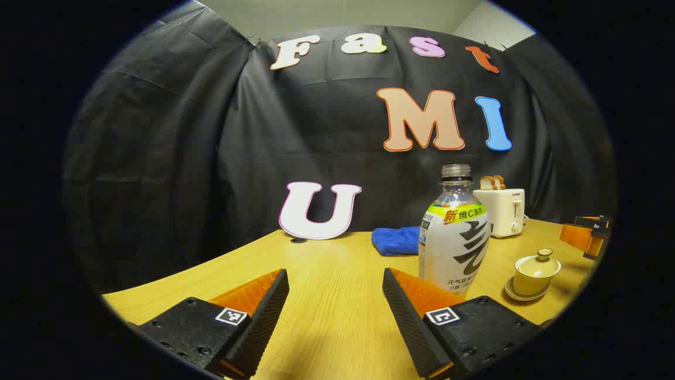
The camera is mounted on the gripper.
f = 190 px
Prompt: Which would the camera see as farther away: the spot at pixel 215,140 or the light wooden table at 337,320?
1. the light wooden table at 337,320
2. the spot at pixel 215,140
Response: 2.

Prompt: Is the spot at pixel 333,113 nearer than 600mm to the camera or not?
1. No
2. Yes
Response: 1.

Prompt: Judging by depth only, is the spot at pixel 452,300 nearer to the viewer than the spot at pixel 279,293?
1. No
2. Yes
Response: 2.

